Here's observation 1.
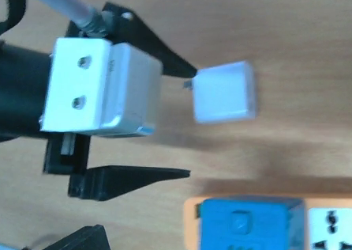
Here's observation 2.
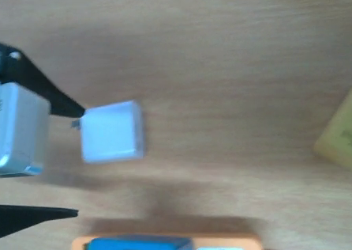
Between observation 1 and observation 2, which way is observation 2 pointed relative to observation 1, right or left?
right

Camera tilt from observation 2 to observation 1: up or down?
down

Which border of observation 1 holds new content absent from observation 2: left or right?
left

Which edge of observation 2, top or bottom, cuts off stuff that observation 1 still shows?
bottom

